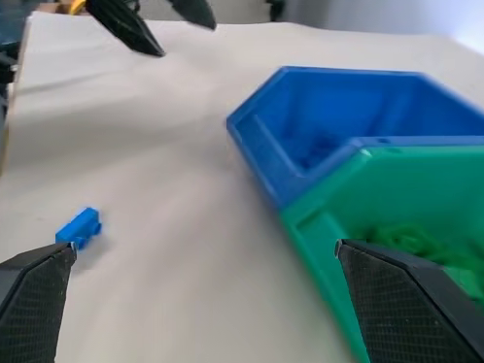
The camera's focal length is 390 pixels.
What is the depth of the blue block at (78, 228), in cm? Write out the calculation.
Physical size ≈ 1.8 cm
Edges: (71, 219), (89, 240)
Size in the image = sqrt((89 - 71)^2 + (240 - 219)^2) = 28 px
Distance = focal length * physical size / size in the image = 390 * 1.8 / 28 = 25.1 cm
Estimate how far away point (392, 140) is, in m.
0.227
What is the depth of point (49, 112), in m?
0.371
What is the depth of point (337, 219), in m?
0.244
